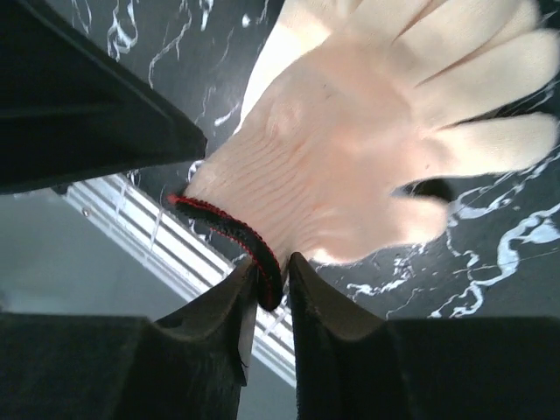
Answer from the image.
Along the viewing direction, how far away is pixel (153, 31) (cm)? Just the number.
26.0
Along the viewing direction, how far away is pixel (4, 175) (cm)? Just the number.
10.6
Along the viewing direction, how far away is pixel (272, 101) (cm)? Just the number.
16.4
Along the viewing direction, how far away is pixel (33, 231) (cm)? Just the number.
47.9
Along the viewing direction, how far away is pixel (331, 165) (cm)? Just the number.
17.6
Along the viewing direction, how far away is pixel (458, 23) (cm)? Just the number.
16.7
